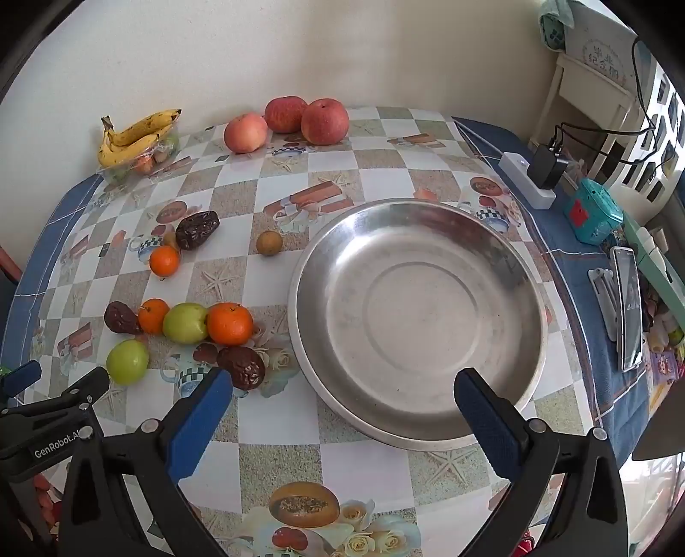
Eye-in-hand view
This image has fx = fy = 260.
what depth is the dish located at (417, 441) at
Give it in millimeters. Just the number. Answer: 146
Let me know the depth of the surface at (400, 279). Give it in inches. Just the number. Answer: 9.6
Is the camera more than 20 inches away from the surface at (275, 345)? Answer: No
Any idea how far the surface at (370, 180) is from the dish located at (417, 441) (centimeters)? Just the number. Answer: 28.3
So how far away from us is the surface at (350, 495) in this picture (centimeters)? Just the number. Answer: 15.1
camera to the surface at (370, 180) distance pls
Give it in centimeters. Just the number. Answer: 30.1
